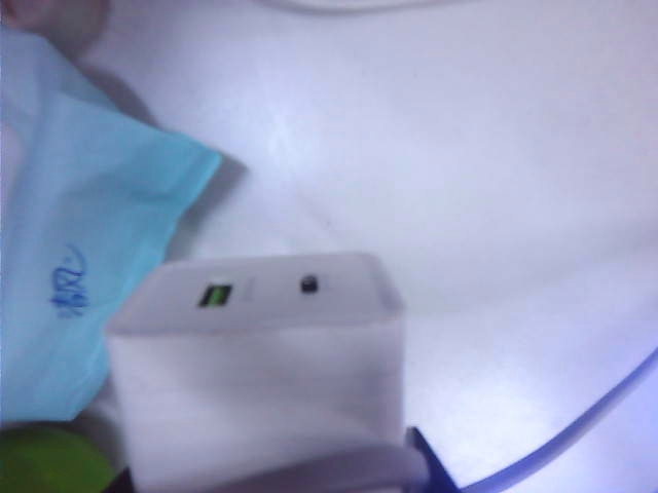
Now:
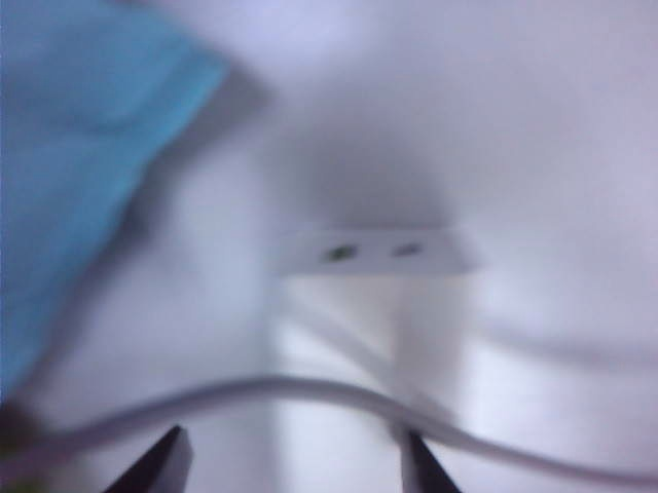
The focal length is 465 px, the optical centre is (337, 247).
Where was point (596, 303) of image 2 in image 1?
[489, 267]
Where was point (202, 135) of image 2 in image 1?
[213, 196]
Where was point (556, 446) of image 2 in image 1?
[493, 381]
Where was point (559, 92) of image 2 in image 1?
[428, 137]
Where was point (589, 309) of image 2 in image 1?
[486, 272]
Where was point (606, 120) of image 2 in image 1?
[461, 149]
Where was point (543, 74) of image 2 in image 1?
[416, 128]
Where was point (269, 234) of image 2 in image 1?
[264, 255]
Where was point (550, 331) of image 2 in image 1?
[464, 292]
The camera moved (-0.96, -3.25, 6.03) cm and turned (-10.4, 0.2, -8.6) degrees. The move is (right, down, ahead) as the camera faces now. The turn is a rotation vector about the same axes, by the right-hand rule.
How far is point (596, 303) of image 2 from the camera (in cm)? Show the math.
Same point in image 1: (489, 267)
Lens distortion: small
With the camera's turn undone = (489, 267) rotated by (10.4, -0.2, 8.6) degrees = (489, 205)
Disparity in x = 489 - 596 = -107 px
Pixels from centre = 489 - 337 = 152 px
Depth = (focal length * move right - pixels from centre * move ahead) / disparity = (465 * (-0.96) - 152 * 6.03) / (-107) = (-446.4 - 916.56) / (-107) = -1362.96 / (-107) = 12.7 cm
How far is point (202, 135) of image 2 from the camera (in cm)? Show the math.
Same point in image 1: (213, 196)
Lens distortion: small
With the camera's turn undone = (213, 196) rotated by (10.4, -0.2, 8.6) degrees = (222, 89)
Disparity in y = 89 - 135 = -46 px
Pixels from centre = 89 - 247 = -158 px
Depth = (focal length * move down - pixels from centre * move ahead) / disparity = (465 * (-3.25) - (-158) * 6.03) / (-46) = (-1511.25 - (-952.74)) / (-46) = -558.51 / (-46) = 12.1 cm
